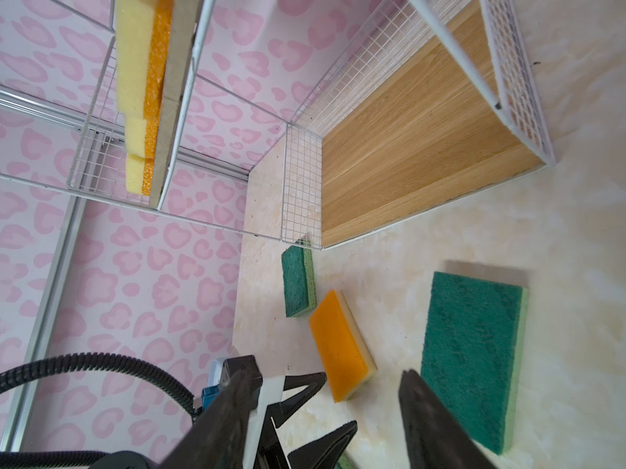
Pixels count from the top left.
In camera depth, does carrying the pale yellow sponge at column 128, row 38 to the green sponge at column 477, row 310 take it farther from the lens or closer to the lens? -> farther
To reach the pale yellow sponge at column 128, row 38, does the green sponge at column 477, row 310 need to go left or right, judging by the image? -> left
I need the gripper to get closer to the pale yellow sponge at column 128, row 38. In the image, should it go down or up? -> up
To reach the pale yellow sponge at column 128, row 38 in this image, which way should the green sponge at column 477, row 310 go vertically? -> up
